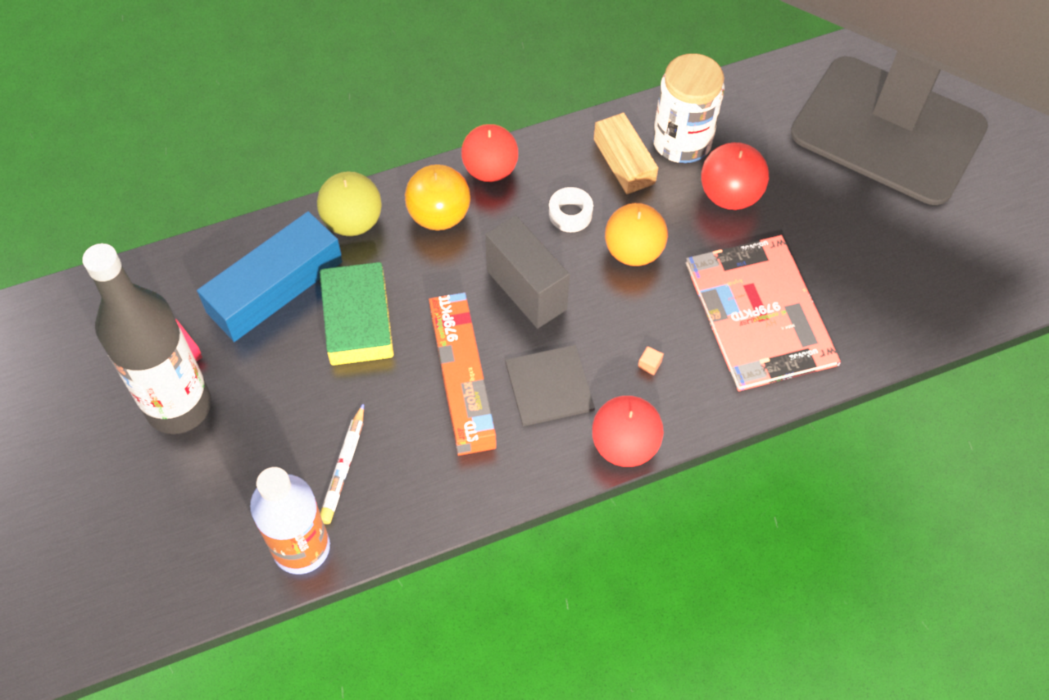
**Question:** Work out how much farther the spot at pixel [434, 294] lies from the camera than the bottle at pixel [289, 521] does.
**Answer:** approximately 0.28 m

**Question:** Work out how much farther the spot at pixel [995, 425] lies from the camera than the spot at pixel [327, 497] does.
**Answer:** approximately 0.84 m

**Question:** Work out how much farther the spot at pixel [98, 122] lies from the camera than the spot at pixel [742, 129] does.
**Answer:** approximately 0.89 m

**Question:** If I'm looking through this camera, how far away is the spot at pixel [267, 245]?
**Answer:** approximately 1.43 m

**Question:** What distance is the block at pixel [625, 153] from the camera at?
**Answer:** approximately 1.52 m

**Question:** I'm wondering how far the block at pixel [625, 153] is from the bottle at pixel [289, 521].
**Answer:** approximately 0.64 m

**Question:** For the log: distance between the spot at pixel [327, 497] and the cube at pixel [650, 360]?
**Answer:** approximately 0.39 m

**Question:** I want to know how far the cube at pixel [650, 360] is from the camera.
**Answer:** approximately 1.40 m

